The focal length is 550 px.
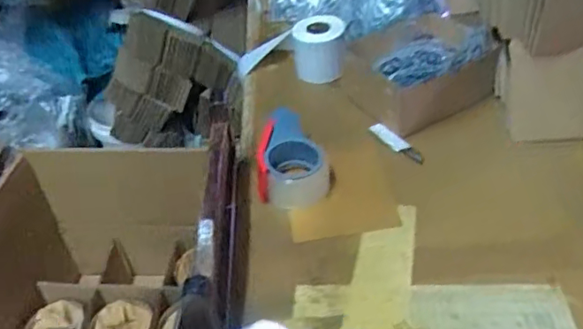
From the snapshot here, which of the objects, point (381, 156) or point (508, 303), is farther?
point (381, 156)

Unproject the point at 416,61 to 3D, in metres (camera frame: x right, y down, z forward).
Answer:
(0.188, -0.155, 0.823)

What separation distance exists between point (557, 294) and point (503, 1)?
404mm

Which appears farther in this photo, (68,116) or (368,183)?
(68,116)

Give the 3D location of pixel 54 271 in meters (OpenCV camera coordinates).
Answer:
(-0.426, 0.191, 0.980)

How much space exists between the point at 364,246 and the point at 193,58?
850mm

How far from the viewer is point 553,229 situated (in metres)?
0.667

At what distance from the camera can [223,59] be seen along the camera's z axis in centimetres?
136.4

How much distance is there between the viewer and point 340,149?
87.0 cm

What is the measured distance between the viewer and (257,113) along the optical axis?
0.953 m

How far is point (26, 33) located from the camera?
5.842 ft

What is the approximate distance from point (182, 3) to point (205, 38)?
96 millimetres

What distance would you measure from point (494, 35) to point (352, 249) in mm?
401

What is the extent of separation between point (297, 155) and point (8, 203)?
0.519 metres

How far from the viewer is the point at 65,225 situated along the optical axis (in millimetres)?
1086

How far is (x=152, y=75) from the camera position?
1413 mm

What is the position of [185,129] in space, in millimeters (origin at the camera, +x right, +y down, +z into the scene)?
(-297, -98, 1526)

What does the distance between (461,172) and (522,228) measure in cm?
11.6

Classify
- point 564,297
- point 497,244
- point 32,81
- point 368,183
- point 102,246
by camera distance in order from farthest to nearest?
point 32,81, point 102,246, point 368,183, point 497,244, point 564,297

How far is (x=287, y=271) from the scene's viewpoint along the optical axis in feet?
2.180

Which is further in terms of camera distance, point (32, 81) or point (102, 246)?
point (32, 81)

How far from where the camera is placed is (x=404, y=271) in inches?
25.23

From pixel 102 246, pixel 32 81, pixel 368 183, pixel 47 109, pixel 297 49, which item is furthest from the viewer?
pixel 32 81
